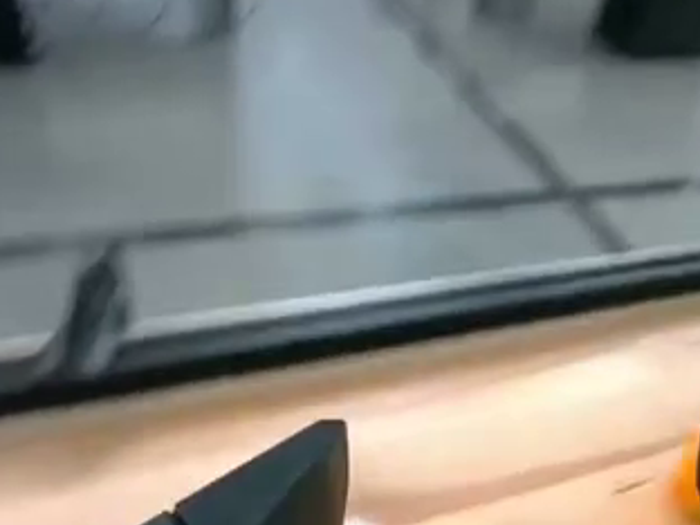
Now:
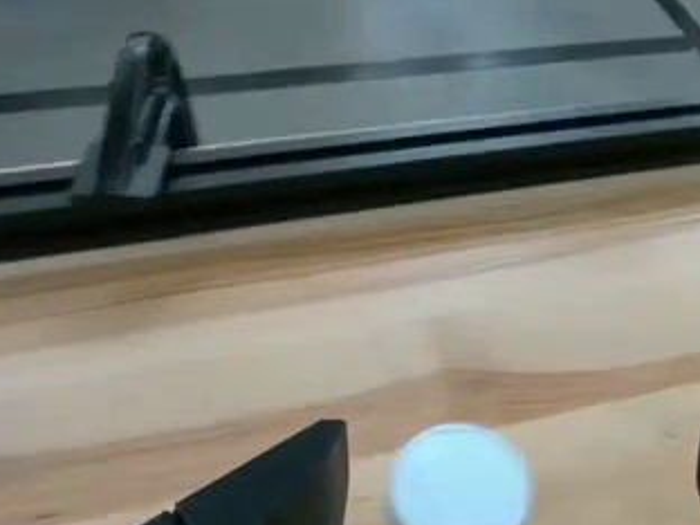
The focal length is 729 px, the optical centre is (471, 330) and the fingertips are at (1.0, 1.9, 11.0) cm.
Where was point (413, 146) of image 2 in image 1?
[319, 320]
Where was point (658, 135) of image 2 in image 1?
[505, 303]
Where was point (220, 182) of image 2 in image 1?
[161, 356]
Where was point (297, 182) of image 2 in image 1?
[224, 352]
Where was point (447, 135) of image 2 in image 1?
[346, 309]
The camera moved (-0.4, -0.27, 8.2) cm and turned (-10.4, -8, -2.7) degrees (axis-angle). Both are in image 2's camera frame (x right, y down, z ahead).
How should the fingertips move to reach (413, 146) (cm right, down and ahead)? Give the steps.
In image 1: (319, 320)
Lens distortion: small
Without the rotation = (319, 320) rotated by (10.4, 8, 2.7) degrees = (425, 182)
Disparity in y = 182 − 146 = 36 px
Pixels from centre = 182 − 330 = -148 px
Depth = (focal length × move down − pixels from centre × move ahead) ÷ disparity = (729 × (-0.27) − (-148) × 8.2) ÷ 36 = (-196.83 − (-1213.6)) ÷ 36 = 1016.77 ÷ 36 = 28.2 cm
Right of the camera = (x − centre x) × depth ÷ focal length = (413 − 471) × 28.2 ÷ 729 = -2.2 cm
Down from the camera = (y − centre y) × depth ÷ focal length = (146 − 330) × 28.2 ÷ 729 = -7.1 cm
Offset = (right, down, depth) − fingertips = (-2.2, -7.1, 28.2) − (1.0, 1.9, 11.0) = (-3.2, -9.0, 17.2) cm
Between the fingers? no
